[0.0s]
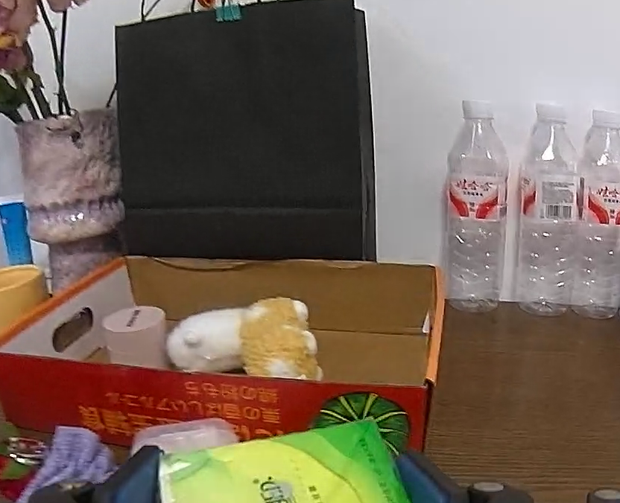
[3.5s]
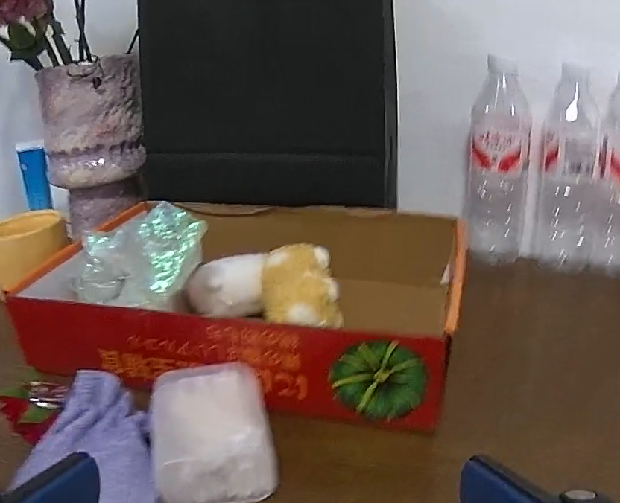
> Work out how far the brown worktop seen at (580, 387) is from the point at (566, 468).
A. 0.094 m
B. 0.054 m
A. 0.094 m
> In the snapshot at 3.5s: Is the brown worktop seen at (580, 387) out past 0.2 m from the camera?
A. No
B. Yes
B. Yes
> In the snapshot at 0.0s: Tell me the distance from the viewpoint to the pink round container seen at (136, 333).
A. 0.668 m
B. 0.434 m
B. 0.434 m
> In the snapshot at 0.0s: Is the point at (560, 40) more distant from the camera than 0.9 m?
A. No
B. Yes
A. No
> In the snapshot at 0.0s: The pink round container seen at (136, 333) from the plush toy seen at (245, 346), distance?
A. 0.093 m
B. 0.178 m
A. 0.093 m
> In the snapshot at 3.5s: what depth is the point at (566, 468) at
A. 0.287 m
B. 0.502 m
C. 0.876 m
A. 0.287 m
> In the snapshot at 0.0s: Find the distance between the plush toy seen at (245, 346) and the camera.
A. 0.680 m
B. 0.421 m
B. 0.421 m
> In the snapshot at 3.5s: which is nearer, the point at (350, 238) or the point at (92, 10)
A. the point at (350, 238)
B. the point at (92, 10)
A. the point at (350, 238)
